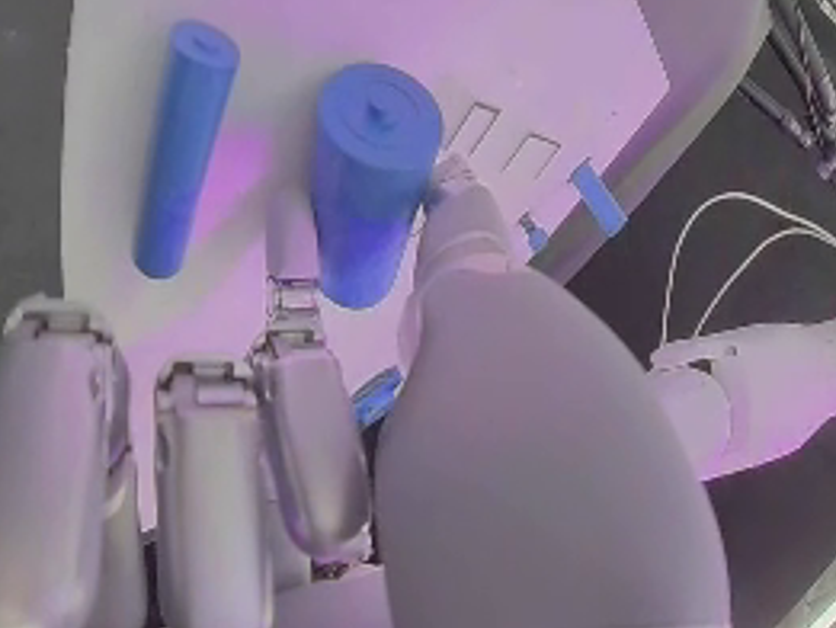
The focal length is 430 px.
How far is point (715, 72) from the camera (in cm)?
36.6
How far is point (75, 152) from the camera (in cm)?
7.7
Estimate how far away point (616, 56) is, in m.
0.193
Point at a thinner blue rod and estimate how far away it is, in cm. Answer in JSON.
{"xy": [187, 152], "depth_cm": 7.8}
